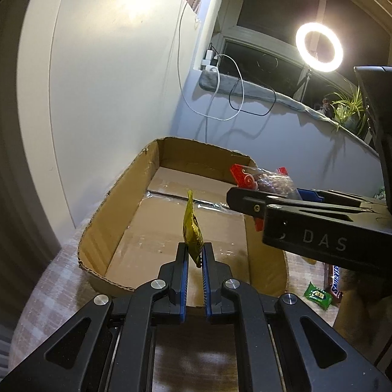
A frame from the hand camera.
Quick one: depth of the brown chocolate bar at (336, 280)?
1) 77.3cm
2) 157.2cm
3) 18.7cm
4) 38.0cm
3
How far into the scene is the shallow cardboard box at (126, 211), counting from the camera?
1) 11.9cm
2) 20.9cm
2
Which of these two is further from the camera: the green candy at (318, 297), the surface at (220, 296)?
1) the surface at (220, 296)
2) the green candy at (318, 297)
2
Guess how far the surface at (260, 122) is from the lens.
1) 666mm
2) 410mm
1
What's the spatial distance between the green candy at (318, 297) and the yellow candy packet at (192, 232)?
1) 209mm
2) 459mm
1
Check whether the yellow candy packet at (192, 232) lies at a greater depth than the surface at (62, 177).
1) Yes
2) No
2
